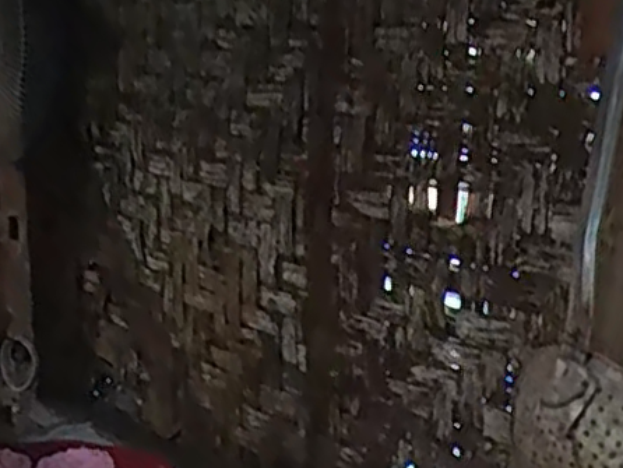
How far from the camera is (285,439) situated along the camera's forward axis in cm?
110.0

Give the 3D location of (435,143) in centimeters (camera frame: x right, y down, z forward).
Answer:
(12.4, -9.1, 87.2)

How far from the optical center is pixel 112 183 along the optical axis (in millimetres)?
1282

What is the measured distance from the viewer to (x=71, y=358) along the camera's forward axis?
55.23 inches

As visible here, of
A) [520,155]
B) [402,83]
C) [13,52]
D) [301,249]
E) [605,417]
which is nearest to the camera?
[605,417]

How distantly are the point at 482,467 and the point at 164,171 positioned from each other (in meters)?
0.59

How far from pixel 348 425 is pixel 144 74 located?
54.8 centimetres

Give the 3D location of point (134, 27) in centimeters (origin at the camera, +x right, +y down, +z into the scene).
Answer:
(-23.5, -27.5, 116.8)

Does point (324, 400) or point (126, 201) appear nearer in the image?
point (324, 400)

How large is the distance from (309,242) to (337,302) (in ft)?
0.26

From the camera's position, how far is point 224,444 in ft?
3.92

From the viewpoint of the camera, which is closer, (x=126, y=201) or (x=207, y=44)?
(x=207, y=44)

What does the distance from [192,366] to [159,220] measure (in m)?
0.21

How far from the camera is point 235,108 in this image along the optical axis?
107.9cm

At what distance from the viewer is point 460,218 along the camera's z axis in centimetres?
85.9

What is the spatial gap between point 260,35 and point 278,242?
24.6 centimetres

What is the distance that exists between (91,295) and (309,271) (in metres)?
0.51

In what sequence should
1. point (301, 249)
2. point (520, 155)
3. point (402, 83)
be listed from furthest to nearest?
point (301, 249) → point (402, 83) → point (520, 155)

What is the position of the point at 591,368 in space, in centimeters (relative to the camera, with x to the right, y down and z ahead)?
(18.6, 8.9, 57.5)

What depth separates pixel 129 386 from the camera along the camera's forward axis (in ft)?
4.50

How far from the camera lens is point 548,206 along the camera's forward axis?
801 millimetres

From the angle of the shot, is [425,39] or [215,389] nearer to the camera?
[425,39]

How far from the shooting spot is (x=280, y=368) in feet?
3.59
